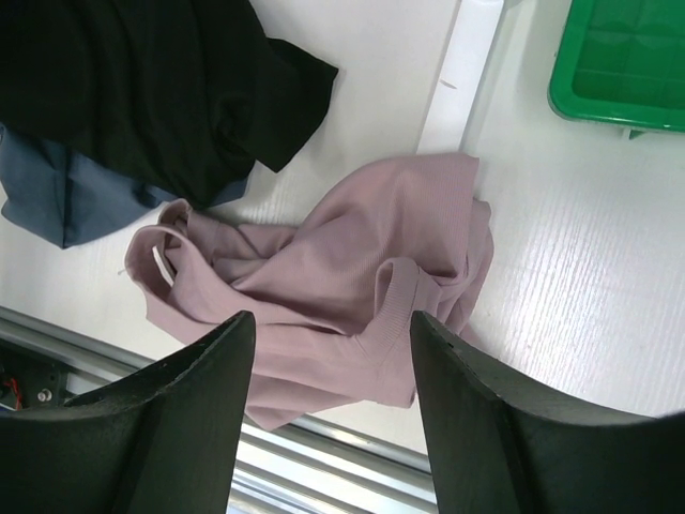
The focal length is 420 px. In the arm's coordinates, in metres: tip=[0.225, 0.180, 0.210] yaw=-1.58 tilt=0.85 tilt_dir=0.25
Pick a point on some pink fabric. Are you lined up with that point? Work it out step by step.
Pink fabric: pixel (396, 243)
Going straight down, the gripper lands at: (384, 285)
Gap right in the picture ~ 0.000 m
Gap up in the picture ~ 0.024 m
Picture right, in the arm's axes = (cos(yaw), sin(yaw)) = (cos(-1.58), sin(-1.58)) = (-0.009, -1.000)
Picture up, in the arm's axes = (-sin(yaw), cos(yaw)) = (1.000, -0.009)
Move = gap right * picture right + gap up * picture up = 0.000 * (-0.009, -1.000) + 0.024 * (1.000, -0.009) = (0.024, 0.000) m
New position = tip + move = (0.225, 0.180) + (0.024, 0.000) = (0.249, 0.180) m
Length of the move = sqrt(0.024**2 + 0.000**2) = 0.024 m
Lined up (within 0.02 m)? 0.024 >= 0.02, so no
